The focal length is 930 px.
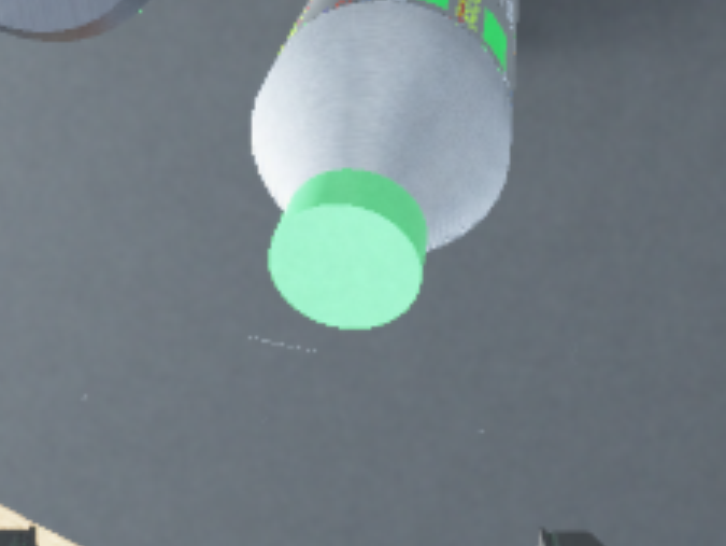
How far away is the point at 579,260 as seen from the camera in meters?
0.358

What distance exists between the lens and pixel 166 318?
41.1 cm

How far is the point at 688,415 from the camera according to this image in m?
0.397

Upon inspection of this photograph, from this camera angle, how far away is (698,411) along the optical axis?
1.297 ft

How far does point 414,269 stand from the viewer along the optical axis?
17.8 centimetres

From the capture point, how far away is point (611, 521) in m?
0.445

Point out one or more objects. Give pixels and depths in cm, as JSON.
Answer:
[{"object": "bottle", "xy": [388, 108], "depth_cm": 19.1}]

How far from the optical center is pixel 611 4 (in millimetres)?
296
